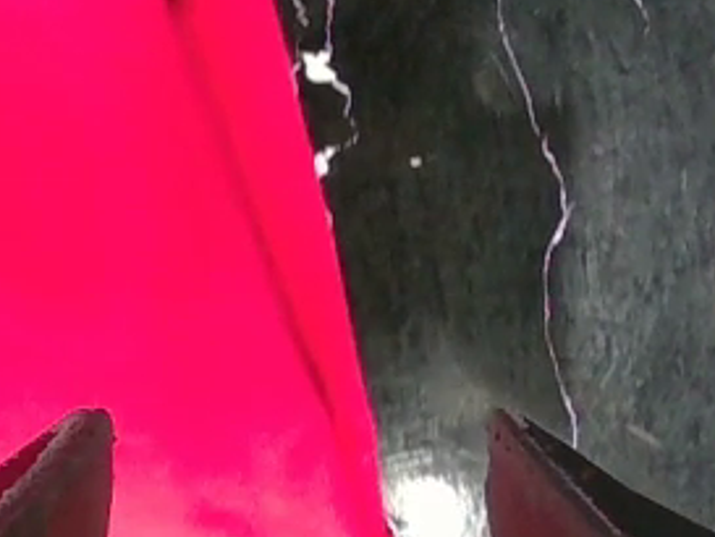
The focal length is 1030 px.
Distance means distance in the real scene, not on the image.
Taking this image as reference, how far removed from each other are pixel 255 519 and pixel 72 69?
0.082 metres

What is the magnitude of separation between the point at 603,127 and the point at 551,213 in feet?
0.058

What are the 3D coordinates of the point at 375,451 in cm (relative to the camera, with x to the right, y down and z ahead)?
(0.3, 3.4, 19.2)

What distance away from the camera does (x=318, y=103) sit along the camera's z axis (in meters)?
0.184

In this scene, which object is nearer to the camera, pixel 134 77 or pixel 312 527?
pixel 134 77

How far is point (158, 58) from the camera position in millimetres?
159

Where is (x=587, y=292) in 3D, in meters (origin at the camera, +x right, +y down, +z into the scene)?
(0.042, 0.004, 0.192)

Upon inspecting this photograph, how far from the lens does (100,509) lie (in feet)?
0.463

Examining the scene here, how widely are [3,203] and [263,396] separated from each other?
0.174 feet

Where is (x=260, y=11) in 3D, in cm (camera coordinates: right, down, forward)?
(-1.6, -4.2, 16.7)

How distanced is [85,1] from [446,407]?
98 millimetres

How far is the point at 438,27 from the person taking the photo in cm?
18.2

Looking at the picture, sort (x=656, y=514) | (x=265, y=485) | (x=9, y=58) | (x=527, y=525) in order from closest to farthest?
(x=656, y=514), (x=527, y=525), (x=9, y=58), (x=265, y=485)

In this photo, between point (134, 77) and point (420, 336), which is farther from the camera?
point (420, 336)

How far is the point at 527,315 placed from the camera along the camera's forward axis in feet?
0.633

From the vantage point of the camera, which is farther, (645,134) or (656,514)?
(645,134)

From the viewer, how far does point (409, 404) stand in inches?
7.70

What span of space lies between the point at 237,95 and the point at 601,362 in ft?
0.277

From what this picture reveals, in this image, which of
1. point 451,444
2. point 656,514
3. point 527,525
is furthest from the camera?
point 451,444

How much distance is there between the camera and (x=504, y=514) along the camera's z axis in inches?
5.57

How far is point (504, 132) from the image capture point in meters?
0.186

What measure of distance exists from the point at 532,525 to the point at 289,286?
0.066 metres

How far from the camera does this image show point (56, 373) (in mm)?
168
